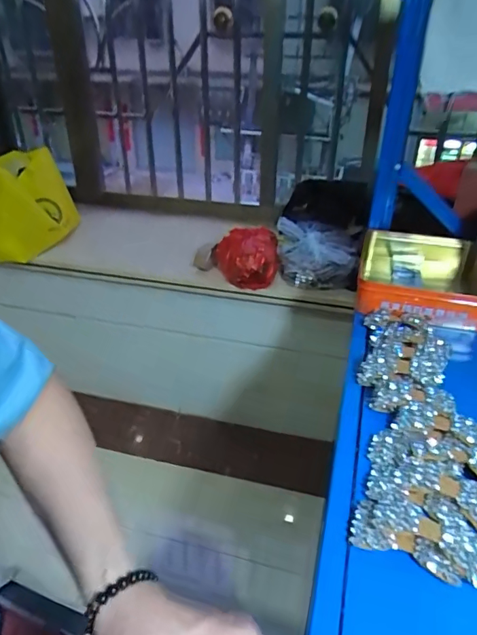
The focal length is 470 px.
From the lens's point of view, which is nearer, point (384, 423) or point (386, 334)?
point (384, 423)

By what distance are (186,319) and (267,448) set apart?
17.32 inches

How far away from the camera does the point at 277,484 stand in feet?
4.091

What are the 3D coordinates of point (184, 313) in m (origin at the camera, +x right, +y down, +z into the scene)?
(-0.153, -0.011, 1.313)

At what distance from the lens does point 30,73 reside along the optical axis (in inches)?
70.62

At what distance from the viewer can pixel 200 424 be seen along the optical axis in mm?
1433

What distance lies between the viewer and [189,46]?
1572 mm

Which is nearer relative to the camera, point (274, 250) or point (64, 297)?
point (274, 250)

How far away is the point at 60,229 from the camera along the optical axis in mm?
1389

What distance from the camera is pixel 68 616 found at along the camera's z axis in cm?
49.7

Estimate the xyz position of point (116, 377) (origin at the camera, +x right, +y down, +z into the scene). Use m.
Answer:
(-0.394, 0.194, 1.501)

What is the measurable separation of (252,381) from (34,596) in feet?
2.990

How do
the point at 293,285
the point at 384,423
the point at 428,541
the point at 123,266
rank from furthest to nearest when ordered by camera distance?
1. the point at 123,266
2. the point at 293,285
3. the point at 384,423
4. the point at 428,541

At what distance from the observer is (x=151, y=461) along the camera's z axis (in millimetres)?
1285

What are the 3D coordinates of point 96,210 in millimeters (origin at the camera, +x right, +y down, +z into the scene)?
(-542, -410, 1780)

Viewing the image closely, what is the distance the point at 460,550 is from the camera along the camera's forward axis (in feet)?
1.232

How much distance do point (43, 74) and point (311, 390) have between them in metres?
1.535

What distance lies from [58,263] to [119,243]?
0.366m

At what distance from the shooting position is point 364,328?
690 millimetres

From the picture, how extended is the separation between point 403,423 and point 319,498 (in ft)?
2.587

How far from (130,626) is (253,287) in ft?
3.162

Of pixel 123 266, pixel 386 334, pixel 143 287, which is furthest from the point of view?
pixel 123 266

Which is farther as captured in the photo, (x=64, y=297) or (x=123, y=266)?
(x=123, y=266)
